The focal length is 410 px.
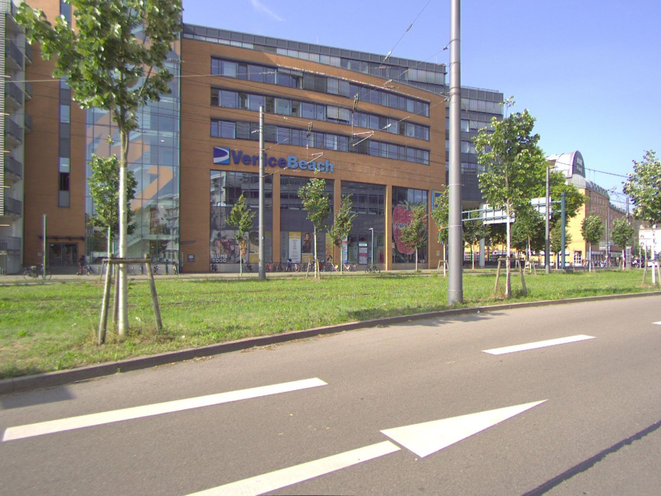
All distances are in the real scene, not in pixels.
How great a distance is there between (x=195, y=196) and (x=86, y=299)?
31.0 metres

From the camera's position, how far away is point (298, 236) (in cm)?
4636

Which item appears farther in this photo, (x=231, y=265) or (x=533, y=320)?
(x=231, y=265)

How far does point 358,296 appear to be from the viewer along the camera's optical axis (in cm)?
1223

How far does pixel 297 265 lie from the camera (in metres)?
46.2

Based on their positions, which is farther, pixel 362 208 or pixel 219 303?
pixel 362 208

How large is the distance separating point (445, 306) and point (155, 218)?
109 feet

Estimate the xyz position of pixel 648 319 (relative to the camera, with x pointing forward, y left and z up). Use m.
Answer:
(9.19, -6.88, -1.49)

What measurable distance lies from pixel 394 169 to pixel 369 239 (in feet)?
30.2

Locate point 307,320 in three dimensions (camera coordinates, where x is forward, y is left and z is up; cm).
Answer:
(733, 41, -125)

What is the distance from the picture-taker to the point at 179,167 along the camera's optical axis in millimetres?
41128

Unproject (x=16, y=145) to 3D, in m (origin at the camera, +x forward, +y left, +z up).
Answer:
(34.25, 27.48, 8.62)

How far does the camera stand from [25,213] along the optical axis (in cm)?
3640

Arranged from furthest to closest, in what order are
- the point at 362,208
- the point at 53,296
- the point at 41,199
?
the point at 362,208
the point at 41,199
the point at 53,296

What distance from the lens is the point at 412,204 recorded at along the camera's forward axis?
2164 inches

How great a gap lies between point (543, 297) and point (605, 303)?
58.3 inches

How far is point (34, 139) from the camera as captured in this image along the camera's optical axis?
36724mm

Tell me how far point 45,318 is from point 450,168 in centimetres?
1050

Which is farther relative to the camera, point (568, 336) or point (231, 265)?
point (231, 265)

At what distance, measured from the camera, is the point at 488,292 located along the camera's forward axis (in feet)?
39.8

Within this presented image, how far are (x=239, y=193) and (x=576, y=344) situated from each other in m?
30.2

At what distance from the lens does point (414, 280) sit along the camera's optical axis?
860 inches

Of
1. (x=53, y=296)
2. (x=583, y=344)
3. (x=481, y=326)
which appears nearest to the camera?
(x=583, y=344)
